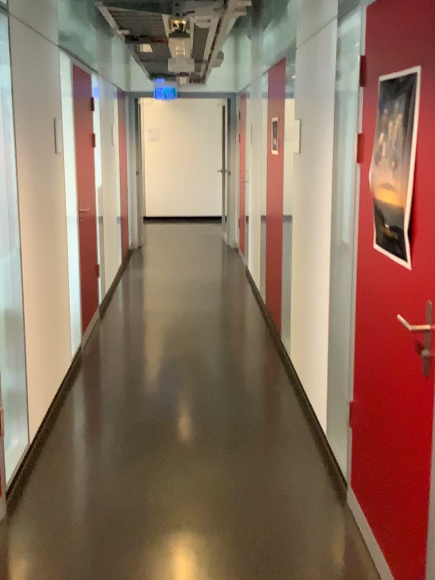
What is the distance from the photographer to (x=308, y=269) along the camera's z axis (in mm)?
3911

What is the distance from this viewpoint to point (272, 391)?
435 centimetres

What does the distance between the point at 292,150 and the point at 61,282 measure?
170cm

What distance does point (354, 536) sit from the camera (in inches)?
112

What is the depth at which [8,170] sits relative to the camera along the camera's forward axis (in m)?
2.98

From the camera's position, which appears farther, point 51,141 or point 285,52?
point 285,52

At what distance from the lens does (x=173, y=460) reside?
351 cm

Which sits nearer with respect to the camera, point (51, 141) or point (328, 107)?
point (328, 107)

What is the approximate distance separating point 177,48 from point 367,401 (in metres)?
3.15

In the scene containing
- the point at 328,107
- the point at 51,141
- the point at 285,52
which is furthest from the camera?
the point at 285,52

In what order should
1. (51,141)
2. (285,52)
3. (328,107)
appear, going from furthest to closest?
1. (285,52)
2. (51,141)
3. (328,107)

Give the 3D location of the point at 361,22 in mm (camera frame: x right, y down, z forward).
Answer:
(635, -1181, 2990)

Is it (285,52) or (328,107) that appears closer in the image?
(328,107)

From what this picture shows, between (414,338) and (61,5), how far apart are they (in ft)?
10.3

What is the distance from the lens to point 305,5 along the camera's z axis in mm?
3811

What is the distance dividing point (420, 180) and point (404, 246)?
0.24 meters

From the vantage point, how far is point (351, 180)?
3051 millimetres

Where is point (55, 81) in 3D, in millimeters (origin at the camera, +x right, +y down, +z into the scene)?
(-950, -1217, 3993)

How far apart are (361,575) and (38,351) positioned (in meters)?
1.98

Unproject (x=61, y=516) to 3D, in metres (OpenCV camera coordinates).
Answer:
(-0.66, 0.96, 3.01)

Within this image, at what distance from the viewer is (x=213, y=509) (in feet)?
10.0

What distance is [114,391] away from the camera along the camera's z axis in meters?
4.42

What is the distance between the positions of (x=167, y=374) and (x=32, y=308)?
4.66ft
